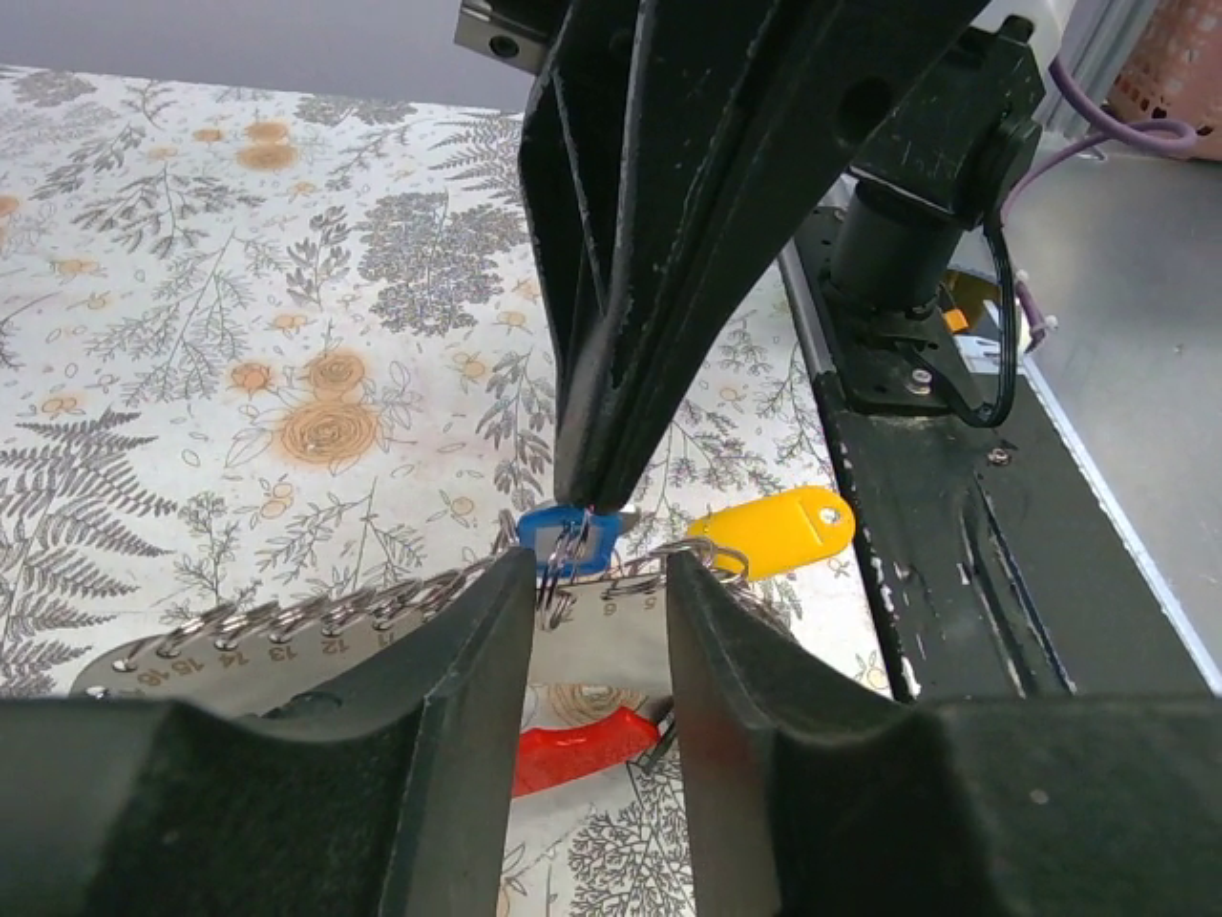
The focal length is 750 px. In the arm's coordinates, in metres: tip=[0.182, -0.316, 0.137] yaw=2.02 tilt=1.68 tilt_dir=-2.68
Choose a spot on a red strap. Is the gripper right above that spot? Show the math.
Red strap: pixel (554, 755)
Spot straight below the gripper: (597, 560)
Gap right in the picture ≈ -0.006 m
Gap up in the picture ≈ -0.001 m
Picture right, in the arm's axes = (cos(yaw), sin(yaw)) = (cos(2.02), sin(2.02)) = (-0.434, 0.901)
Picture up, in the arm's axes = (-sin(yaw), cos(yaw)) = (-0.901, -0.434)
Move = gap right · picture right + gap up · picture up = -0.006 · (-0.434, 0.901) + (-0.001) · (-0.901, -0.434) = (0.004, -0.005) m
New position = tip + move = (0.182, -0.316) + (0.004, -0.005) = (0.186, -0.321) m
Distance to move = √(0.004² + (-0.005)²) = 0.006 m
Lined up (within 0.02 m)? 0.006 < 0.02, so yes
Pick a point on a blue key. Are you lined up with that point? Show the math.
Blue key: pixel (548, 526)
Spot straight below the gripper: (597, 560)
Gap right in the picture ≈ -0.010 m
Gap up in the picture ≈ 0.003 m
Picture right, in the arm's axes = (cos(yaw), sin(yaw)) = (cos(2.02), sin(2.02)) = (-0.434, 0.901)
Picture up, in the arm's axes = (-sin(yaw), cos(yaw)) = (-0.901, -0.434)
Move = gap right · picture right + gap up · picture up = -0.010 · (-0.434, 0.901) + 0.003 · (-0.901, -0.434) = (0.002, -0.010) m
New position = tip + move = (0.182, -0.316) + (0.002, -0.010) = (0.184, -0.326) m
Distance to move = √(0.002² + (-0.010)²) = 0.010 m
Lined up (within 0.02 m)? 0.010 < 0.02, so yes
